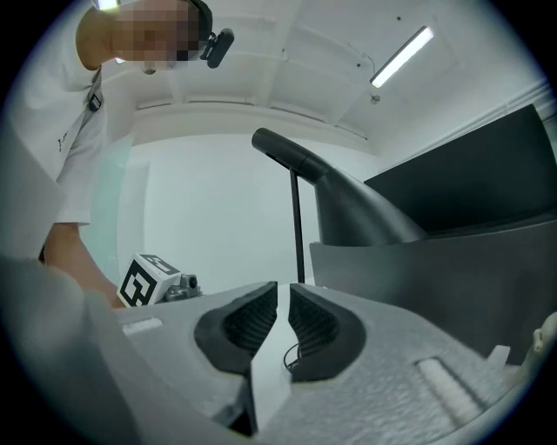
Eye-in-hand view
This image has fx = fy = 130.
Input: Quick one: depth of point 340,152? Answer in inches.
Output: About 80.2 inches.
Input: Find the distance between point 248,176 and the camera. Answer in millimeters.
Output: Roughly 1498 millimeters from the viewpoint.
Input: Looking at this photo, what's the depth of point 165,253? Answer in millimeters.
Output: 1107 millimeters, roughly.
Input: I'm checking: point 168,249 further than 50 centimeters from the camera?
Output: Yes
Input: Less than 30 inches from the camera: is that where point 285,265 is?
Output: No
